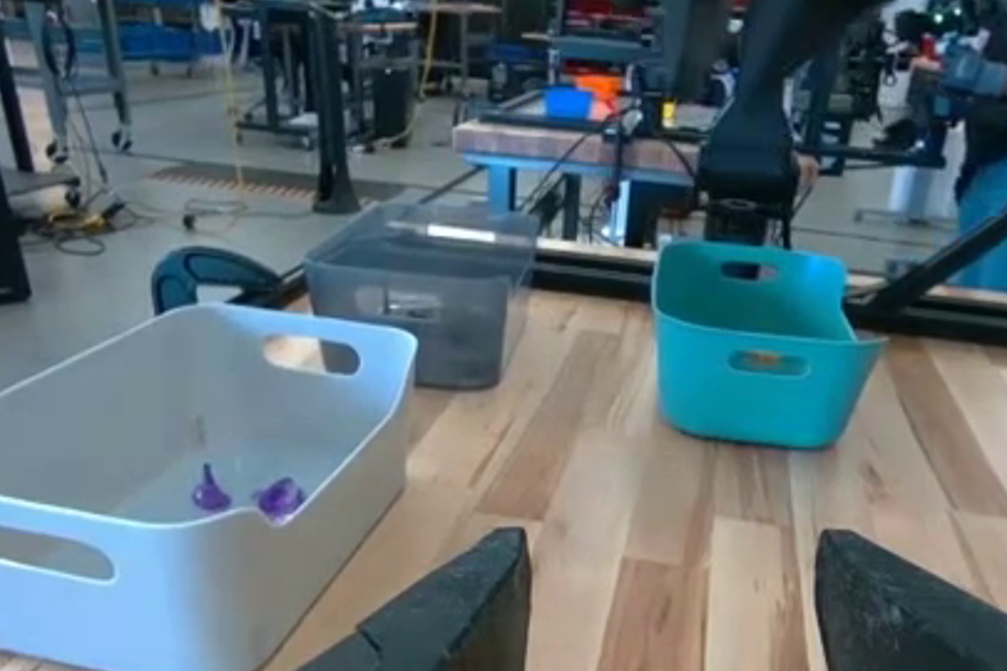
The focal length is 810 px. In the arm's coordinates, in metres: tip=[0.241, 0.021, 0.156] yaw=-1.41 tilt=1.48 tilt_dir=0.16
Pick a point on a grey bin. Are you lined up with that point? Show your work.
Grey bin: pixel (416, 292)
Going straight down, the gripper lands: below the picture
Offset right in the picture ~ -0.132 m
Offset up in the picture ~ 0.417 m
Picture right, in the arm's axes = (cos(yaw), sin(yaw)) = (cos(-1.41), sin(-1.41)) = (0.160, -0.987)
Picture up, in the arm's axes = (-sin(yaw), cos(yaw)) = (0.987, 0.160)
Move = offset right * picture right + offset up * picture up = -0.132 * (0.160, -0.987) + 0.417 * (0.987, 0.160) = (0.390, 0.197) m
New position = tip + move = (0.241, 0.021) + (0.390, 0.197) = (0.631, 0.218) m
Length of the move = sqrt(0.390**2 + 0.197**2) = 0.437 m
Lined up (within 0.02 m)? 0.437 >= 0.02, so no
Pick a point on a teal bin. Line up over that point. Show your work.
Teal bin: pixel (754, 351)
Going straight down, the gripper lands: below the picture
Offset right in the picture ~ 0.081 m
Offset up in the picture ~ 0.366 m
Picture right, in the arm's axes = (cos(yaw), sin(yaw)) = (cos(-1.41), sin(-1.41)) = (0.160, -0.987)
Picture up, in the arm's axes = (-sin(yaw), cos(yaw)) = (0.987, 0.160)
Move = offset right * picture right + offset up * picture up = 0.081 * (0.160, -0.987) + 0.366 * (0.987, 0.160) = (0.374, -0.021) m
New position = tip + move = (0.241, 0.021) + (0.374, -0.021) = (0.615, 0.000) m
Length of the move = sqrt(0.374**2 + (-0.021)**2) = 0.375 m
Already lined up (within 0.02 m)? 0.375 >= 0.02, so no
